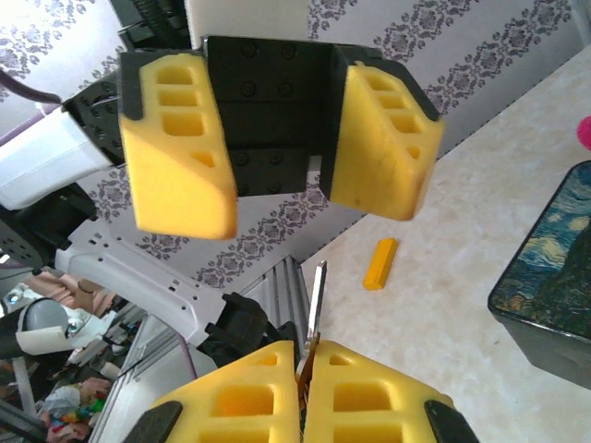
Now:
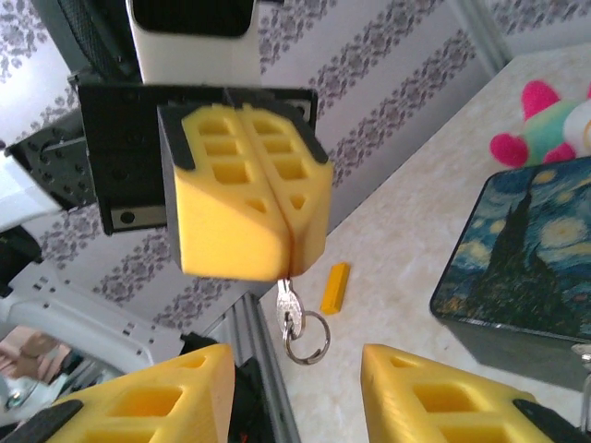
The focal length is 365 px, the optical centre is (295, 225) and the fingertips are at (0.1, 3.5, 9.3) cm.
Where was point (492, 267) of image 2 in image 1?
[567, 268]
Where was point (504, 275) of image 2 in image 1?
[581, 280]
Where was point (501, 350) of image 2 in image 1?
[565, 358]
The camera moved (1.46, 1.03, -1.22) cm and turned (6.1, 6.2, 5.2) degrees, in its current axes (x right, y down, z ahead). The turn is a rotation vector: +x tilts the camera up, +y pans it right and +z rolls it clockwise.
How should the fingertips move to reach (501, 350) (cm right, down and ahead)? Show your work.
In image 1: (565, 358)
Lens distortion: small
Without the rotation = (565, 358) rotated by (-6.1, -6.2, -5.2) degrees = (529, 369)
Shift in x = 529 − 501 = 28 px
Pixels from centre = 529 − 295 = 234 px
Depth = (focal length × move right − pixels from centre × move ahead) ÷ shift = (365 × 1.46 − 234 × (-1.22)) ÷ 28 = (532.9 − (-285.48)) ÷ 28 = 818.38 ÷ 28 = 29.2 cm
Right of the camera ≈ 16.7 cm
Down from the camera ≈ 10.1 cm
Offset = (right, down, depth) − fingertips = (16.7, 10.1, 29.2) − (0.1, 3.5, 9.3) = (16.6, 6.6, 19.9) cm
Between the fingers? no
